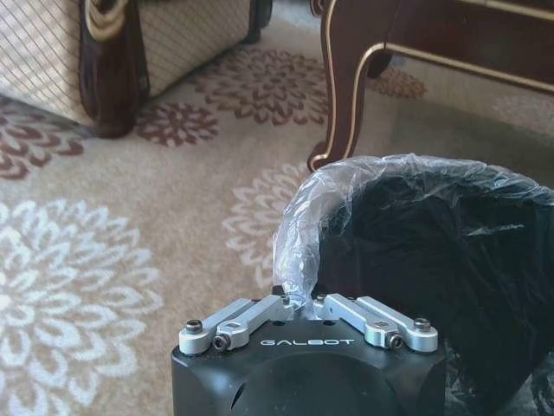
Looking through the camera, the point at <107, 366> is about 45.1 centimeters away.
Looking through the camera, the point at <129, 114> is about 79.6 centimeters away.
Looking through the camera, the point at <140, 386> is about 43.9 centimeters away.
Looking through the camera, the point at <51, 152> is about 73.7 centimeters away.
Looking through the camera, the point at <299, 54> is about 135.5 centimeters away.
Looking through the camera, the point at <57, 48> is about 63.0 centimeters away.
